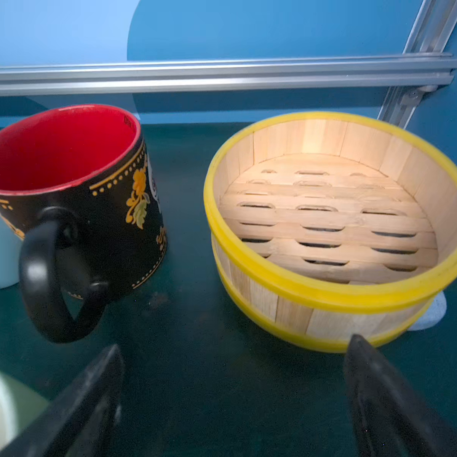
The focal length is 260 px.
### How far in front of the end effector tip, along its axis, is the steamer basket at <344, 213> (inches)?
4.9 inches

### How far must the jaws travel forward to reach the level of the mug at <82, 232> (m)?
0.074 meters

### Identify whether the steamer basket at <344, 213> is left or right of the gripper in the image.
right

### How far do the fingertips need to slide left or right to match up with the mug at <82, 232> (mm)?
left 86 millimeters

